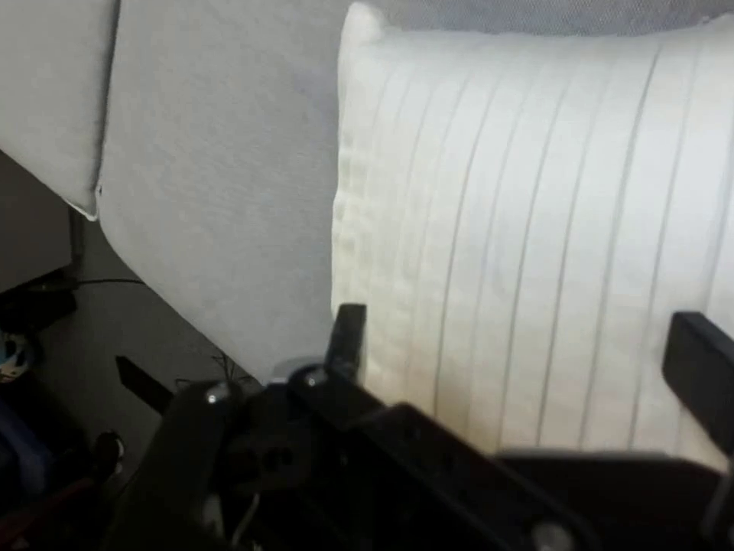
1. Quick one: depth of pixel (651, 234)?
~162 mm.
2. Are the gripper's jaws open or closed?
Open
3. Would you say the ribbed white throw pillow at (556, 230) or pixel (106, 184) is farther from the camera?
Pixel (106, 184).
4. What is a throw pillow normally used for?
It is used to decorate a sofa and give comfortable support.
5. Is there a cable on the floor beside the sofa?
Yes, there is.
